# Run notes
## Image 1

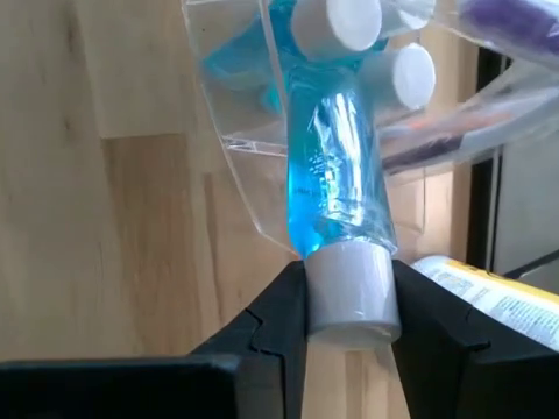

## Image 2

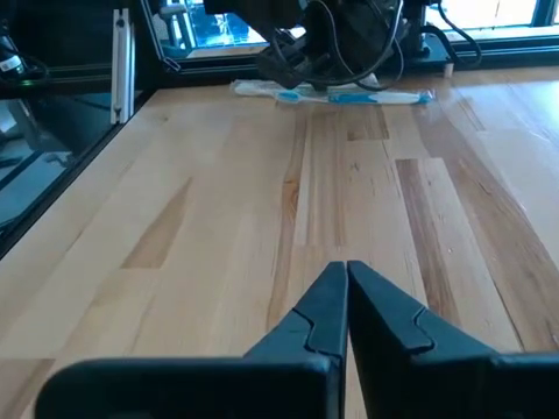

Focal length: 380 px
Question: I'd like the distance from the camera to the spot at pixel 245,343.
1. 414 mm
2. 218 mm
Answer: 2

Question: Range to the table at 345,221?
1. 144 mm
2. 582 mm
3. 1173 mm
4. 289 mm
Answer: 4

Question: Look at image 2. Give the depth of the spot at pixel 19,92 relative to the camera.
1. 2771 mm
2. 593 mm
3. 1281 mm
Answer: 2

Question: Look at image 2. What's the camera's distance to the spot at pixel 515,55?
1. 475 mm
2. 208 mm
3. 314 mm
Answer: 1

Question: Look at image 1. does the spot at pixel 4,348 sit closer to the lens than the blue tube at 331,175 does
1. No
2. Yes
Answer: 1

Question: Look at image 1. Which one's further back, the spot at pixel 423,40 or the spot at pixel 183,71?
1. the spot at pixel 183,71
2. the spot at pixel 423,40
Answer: 2

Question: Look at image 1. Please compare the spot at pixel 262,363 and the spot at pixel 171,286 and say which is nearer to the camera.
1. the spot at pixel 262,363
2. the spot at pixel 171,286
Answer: 1

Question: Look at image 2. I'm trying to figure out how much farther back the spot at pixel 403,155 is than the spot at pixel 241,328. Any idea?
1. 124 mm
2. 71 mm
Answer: 1

